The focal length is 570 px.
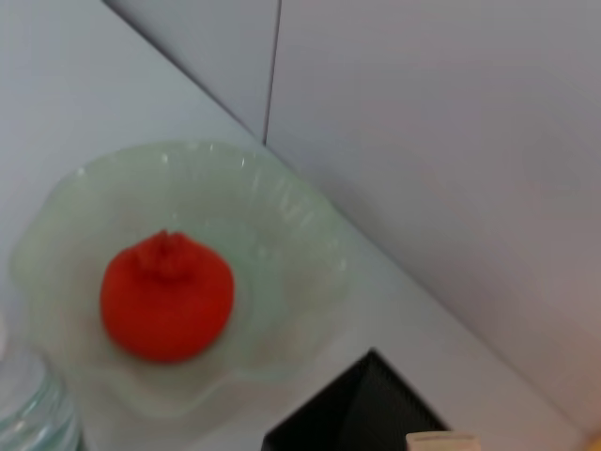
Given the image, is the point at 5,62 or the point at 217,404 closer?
the point at 217,404

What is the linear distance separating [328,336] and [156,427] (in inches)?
5.20

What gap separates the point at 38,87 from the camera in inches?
21.82

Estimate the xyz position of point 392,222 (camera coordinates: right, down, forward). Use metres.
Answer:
(0.069, -0.004, 0.456)

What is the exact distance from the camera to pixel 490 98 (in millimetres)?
339

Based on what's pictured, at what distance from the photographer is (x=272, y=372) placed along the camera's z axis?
1.272ft

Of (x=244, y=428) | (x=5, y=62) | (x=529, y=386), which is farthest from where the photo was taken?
(x=5, y=62)

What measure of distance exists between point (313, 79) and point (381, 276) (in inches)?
6.63

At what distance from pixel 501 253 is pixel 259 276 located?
176 millimetres

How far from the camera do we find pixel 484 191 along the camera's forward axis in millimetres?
374

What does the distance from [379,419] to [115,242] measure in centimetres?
23.4

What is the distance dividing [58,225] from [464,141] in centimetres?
27.5

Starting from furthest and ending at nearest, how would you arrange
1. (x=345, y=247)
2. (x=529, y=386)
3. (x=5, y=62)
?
(x=5, y=62) → (x=345, y=247) → (x=529, y=386)

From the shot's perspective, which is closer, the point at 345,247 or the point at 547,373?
the point at 547,373

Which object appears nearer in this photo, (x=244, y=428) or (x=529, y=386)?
(x=244, y=428)

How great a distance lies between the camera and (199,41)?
57.2cm

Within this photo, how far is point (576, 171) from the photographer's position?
1.047 feet

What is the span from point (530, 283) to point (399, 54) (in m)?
0.173

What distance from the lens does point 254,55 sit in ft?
1.666

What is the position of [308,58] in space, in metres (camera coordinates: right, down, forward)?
(0.001, -0.133, 0.452)

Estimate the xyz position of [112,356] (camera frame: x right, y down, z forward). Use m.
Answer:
(-0.128, 0.085, 0.377)

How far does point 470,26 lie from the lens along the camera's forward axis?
12.92 inches

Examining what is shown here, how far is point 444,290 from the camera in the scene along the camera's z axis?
444 millimetres
